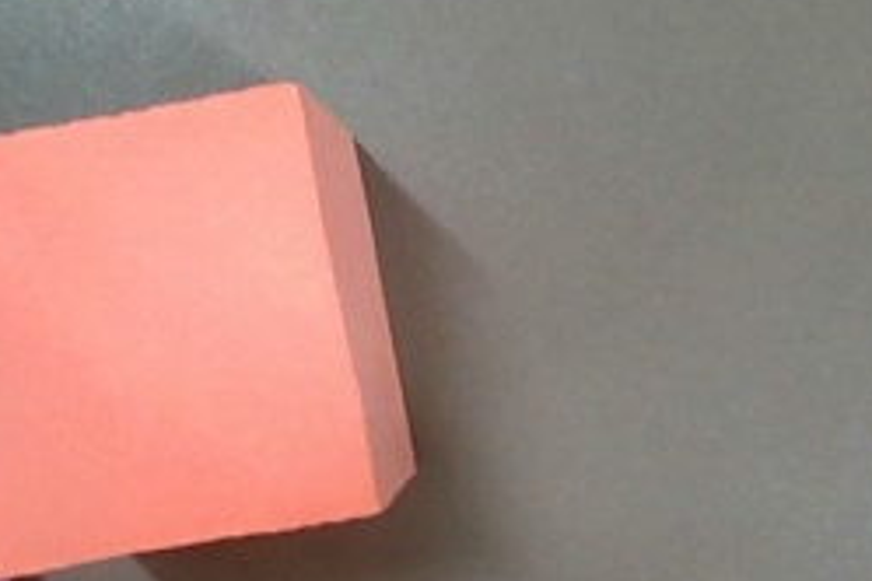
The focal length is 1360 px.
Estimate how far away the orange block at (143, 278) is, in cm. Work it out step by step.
True size ≈ 6.1 cm
Edge pixels: (113, 116), (192, 543)
Size in the image = √((192 − 113)² + (543 − 116)²) = 434 px
Depth = focal length × true size / size in the image = 1360 × 6.1 / 434 = 19.1 cm
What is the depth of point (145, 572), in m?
0.25
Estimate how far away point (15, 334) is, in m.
0.19
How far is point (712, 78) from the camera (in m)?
0.25
